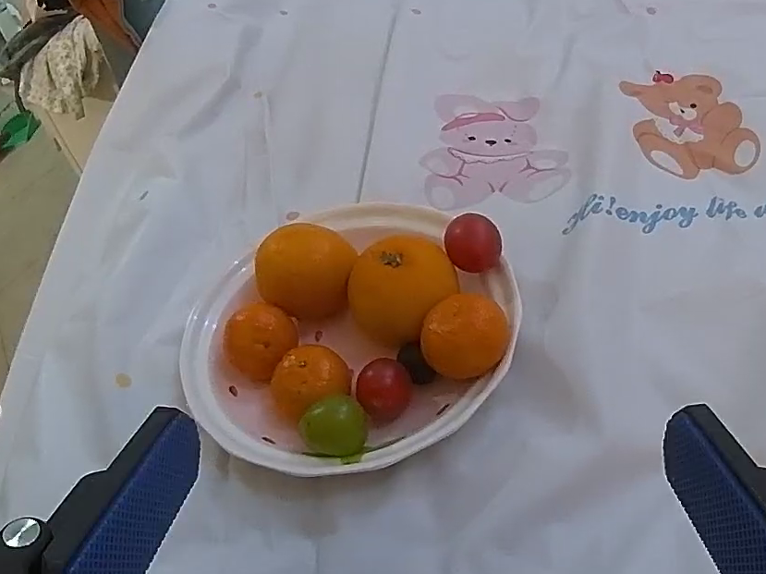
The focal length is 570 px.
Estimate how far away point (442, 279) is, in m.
0.302
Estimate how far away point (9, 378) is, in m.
0.352
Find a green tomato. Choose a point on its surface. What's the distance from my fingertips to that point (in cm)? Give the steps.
Where the fingertips would meet: pixel (436, 406), depth ≈ 12.9 cm
Green tomato: pixel (332, 423), depth ≈ 25.5 cm
Ahead = object depth − fingertip depth = 25.5 − 12.9 = 12.6 cm
Right of the fingertips ≈ -4.8 cm
Down from the fingertips ≈ 4.5 cm
Total distance = √(ahead² + right² + down²) = √(12.6² + (-4.8)² + 4.5²) = 14.2 cm
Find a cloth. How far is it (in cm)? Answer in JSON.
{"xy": [732, 329], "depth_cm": 27.4}
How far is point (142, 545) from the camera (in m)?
0.079
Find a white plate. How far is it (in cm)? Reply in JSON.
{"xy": [205, 320], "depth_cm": 33.4}
